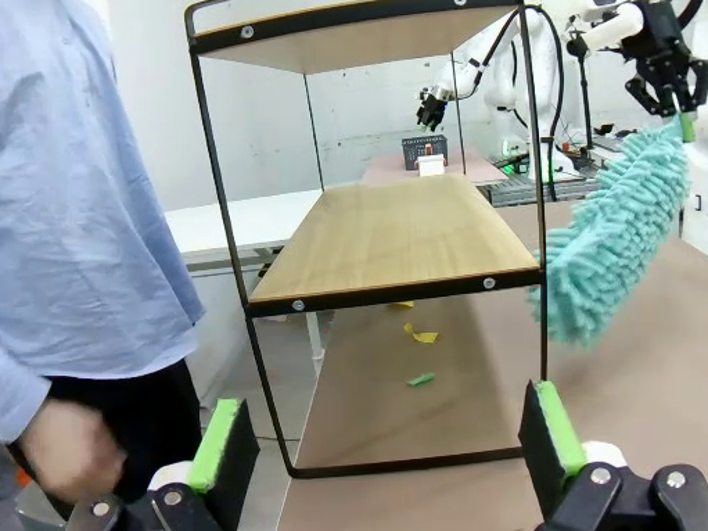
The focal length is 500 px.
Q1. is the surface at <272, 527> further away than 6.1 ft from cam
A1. no

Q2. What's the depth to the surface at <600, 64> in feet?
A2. About 11 ft.

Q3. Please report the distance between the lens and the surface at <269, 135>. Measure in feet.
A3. It's about 12 ft away.

